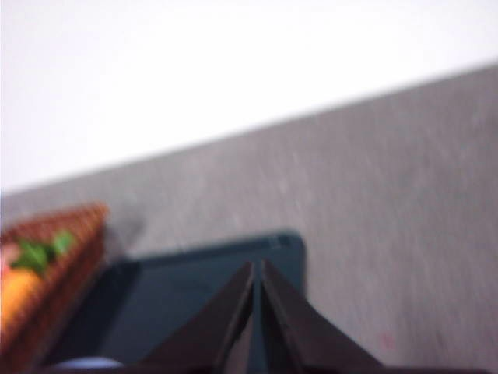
Q1. How far is the black tray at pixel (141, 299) displaced sideways from the gripper fingers?
A1. left 11.8 cm

Q2. How close are the fingertips to the brown wicker basket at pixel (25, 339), distance-wise?
A2. 33.9 cm

Q3. depth from camera for the black tray
A3. 36.4 cm

Q4. vertical gripper-frame offset to the black tray?
A4. down 16.9 cm

